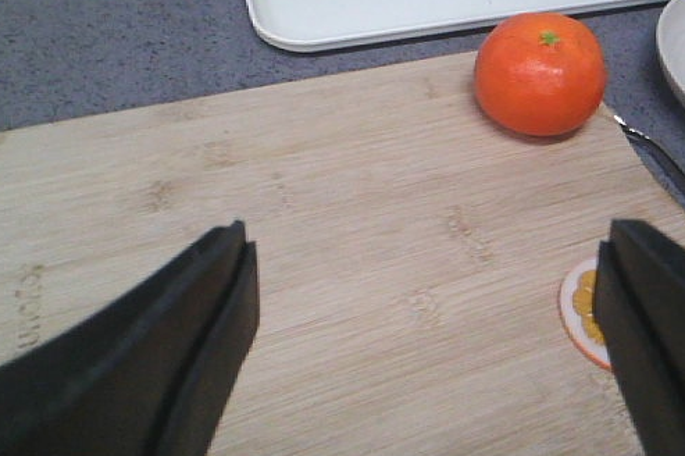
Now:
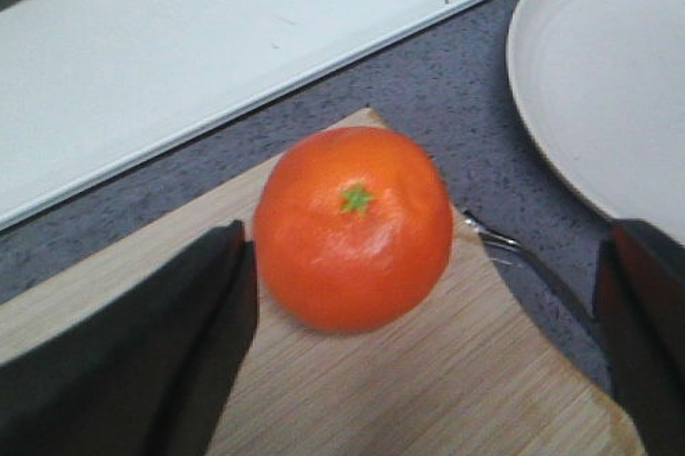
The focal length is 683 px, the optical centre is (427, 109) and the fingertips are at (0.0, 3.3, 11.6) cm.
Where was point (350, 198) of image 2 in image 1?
[546, 37]
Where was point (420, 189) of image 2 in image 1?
[589, 47]
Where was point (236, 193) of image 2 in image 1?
[457, 61]
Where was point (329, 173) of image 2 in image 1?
[535, 24]
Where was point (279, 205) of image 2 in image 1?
[501, 35]
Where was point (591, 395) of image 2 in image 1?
[684, 217]
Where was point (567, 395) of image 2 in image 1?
[667, 212]
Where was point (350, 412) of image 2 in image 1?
[517, 179]
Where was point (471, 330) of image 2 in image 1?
[605, 163]
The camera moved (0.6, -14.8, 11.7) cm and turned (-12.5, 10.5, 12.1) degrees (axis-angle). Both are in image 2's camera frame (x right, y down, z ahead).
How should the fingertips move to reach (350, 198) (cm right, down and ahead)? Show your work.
Match in image 1: (546, 37)
Lens distortion: small
With the camera's turn undone = (546, 37) rotated by (12.5, -10.5, -12.1) degrees = (388, -128)
Disparity in y = -128 - 198 = -326 px
Pixels from centre = -128 - 109 = -237 px
Depth = (focal length * move down - pixels from centre * move ahead) / disparity = (683 * (-14.8) - (-237) * 11.7) / (-326) = (-10108.4 - (-2772.9)) / (-326) = -7335.5 / (-326) = 22.5 cm
Right of the camera = (x - centre x) * depth / focal length = (350 - 427) * 22.5 / 683 = -2.5 cm
Down from the camera = (y - centre y) * depth / focal length = (198 - 109) * 22.5 / 683 = 2.9 cm
From the fingertips = (right, down, depth) - fingertips = (-2.5, 2.9, 22.5) - (0.0, 3.3, 11.6) = (-2.5, -0.4, 10.9) cm
Would closing now pinch that exact spot? no
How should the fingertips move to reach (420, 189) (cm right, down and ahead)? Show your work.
Match in image 1: (589, 47)
Lens distortion: small
With the camera's turn undone = (589, 47) rotated by (12.5, -10.5, -12.1) degrees = (433, -125)
Disparity in y = -125 - 189 = -314 px
Pixels from centre = -125 - 109 = -234 px
Depth = (focal length * move down - pixels from centre * move ahead) / disparity = (683 * (-14.8) - (-234) * 11.7) / (-314) = (-10108.4 - (-2737.8)) / (-314) = -7370.6 / (-314) = 23.5 cm
Right of the camera = (x - centre x) * depth / focal length = (420 - 427) * 23.5 / 683 = -0.2 cm
Down from the camera = (y - centre y) * depth / focal length = (189 - 109) * 23.5 / 683 = 2.8 cm
From the fingertips = (right, down, depth) - fingertips = (-0.2, 2.8, 23.5) - (0.0, 3.3, 11.6) = (-0.2, -0.5, 11.9) cm
Would closing now pinch that exact spot? no
